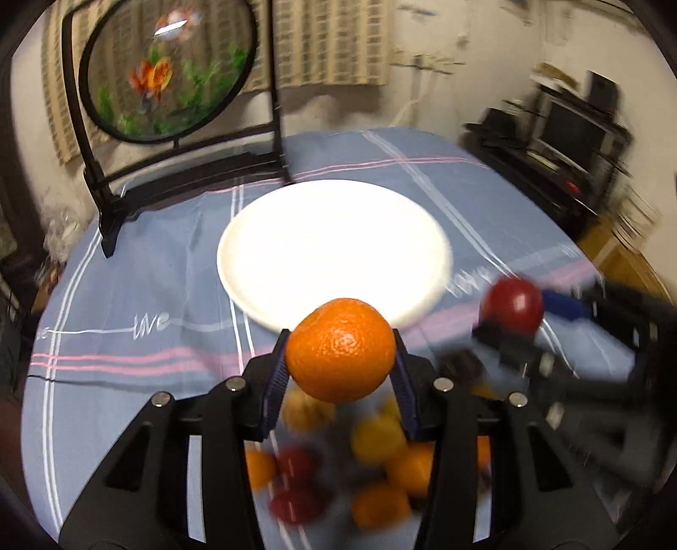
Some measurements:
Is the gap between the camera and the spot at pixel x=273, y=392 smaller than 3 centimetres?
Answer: No
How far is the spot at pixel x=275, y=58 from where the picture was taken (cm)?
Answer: Roughly 28.8 centimetres.
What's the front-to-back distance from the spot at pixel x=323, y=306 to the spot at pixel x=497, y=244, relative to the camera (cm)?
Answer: The spot at pixel x=497, y=244 sits 20.6 centimetres further back.
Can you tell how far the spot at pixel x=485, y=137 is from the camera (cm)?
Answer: Roughly 94.4 centimetres.
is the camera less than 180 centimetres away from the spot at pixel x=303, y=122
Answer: Yes
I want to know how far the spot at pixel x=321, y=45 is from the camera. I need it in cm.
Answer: Roughly 68.6 centimetres from the viewpoint.
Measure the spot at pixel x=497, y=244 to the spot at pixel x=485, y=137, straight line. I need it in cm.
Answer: I get 96.5 centimetres.
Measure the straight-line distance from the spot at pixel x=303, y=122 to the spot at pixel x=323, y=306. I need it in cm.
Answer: I get 106.2 centimetres.
